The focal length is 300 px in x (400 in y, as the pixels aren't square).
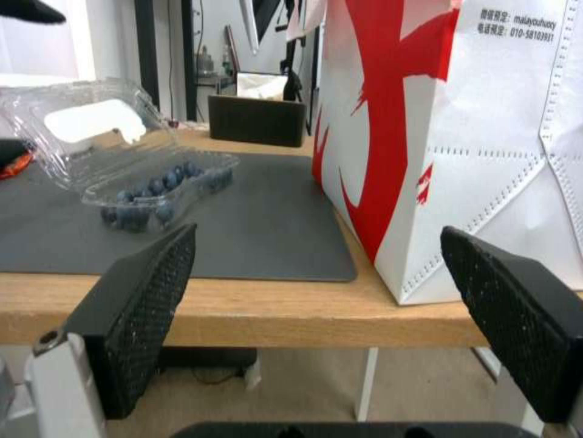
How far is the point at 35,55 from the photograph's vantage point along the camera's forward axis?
2.299ft

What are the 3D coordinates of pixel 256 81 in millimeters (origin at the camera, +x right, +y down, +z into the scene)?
(-89, -259, 723)

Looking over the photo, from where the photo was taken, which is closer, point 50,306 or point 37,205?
point 50,306

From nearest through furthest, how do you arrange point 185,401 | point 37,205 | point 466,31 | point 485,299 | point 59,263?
point 485,299 < point 466,31 < point 59,263 < point 37,205 < point 185,401

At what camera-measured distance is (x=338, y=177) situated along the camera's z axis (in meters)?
0.33

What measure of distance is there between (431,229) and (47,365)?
0.20 meters

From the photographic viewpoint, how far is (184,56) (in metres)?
1.30

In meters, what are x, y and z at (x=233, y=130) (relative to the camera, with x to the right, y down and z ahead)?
(-0.142, -0.164, 0.704)

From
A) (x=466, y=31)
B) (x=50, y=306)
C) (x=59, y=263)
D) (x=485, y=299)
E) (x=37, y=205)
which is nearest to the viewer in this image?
(x=485, y=299)

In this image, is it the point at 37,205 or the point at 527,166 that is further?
the point at 37,205

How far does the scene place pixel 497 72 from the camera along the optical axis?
6.94 inches

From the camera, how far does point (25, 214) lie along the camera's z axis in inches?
12.74

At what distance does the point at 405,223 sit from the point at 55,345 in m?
0.19

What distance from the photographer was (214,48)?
2511mm

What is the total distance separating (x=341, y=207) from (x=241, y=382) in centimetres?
104.0

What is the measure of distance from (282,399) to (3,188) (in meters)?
1.02

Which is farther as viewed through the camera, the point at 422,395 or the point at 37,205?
the point at 422,395

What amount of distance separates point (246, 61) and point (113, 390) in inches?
108.26

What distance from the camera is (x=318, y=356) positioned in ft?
4.40

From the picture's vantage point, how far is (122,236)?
0.980 ft

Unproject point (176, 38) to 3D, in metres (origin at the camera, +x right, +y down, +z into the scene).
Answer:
(-0.492, -0.584, 1.232)

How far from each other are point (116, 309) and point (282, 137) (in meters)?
0.64

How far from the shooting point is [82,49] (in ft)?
2.37
